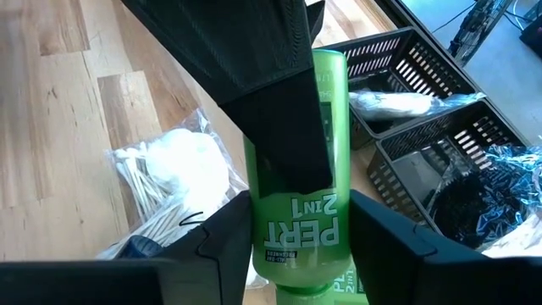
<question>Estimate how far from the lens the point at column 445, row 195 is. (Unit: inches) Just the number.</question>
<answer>10.5</answer>
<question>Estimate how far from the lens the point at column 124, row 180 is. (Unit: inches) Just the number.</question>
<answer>8.9</answer>
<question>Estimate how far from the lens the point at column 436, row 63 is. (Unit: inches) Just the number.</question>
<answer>12.4</answer>
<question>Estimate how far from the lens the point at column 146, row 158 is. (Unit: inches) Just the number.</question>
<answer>8.6</answer>
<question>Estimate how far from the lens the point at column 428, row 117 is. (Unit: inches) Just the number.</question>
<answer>9.7</answer>
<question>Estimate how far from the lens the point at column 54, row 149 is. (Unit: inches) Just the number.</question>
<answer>9.0</answer>
